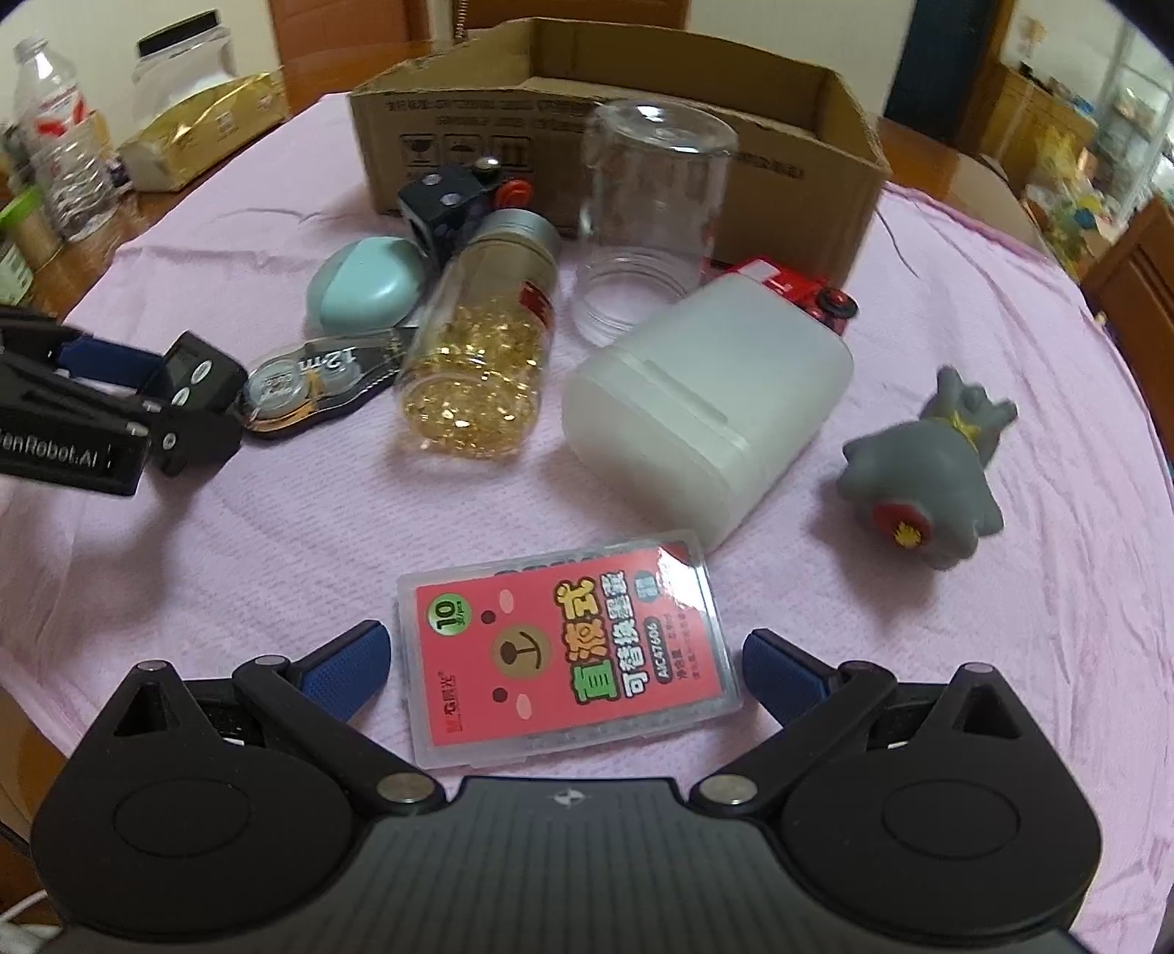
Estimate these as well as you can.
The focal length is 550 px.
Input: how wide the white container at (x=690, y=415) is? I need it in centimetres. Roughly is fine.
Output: 6 cm
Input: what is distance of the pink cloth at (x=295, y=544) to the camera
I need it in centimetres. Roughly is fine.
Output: 16 cm
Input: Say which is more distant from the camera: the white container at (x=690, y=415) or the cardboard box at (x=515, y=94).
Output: the cardboard box
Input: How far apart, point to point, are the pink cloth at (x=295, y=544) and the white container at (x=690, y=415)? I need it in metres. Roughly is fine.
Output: 0.13 m
